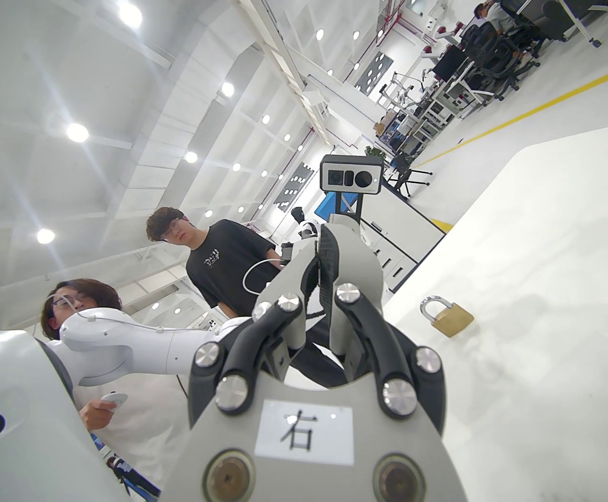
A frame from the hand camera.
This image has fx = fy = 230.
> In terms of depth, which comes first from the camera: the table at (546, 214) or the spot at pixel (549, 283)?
the spot at pixel (549, 283)
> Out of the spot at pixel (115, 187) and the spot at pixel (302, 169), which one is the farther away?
the spot at pixel (302, 169)
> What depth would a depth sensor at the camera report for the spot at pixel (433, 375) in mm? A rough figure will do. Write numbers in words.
sixty-five millimetres
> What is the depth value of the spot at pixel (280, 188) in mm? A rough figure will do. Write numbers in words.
six thousand thirty-one millimetres
